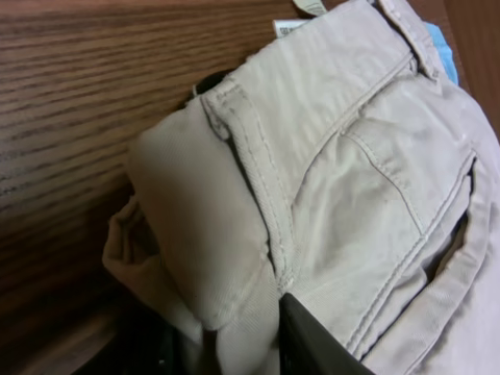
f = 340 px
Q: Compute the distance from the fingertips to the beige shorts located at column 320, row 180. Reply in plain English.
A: I estimate 6.3 cm.
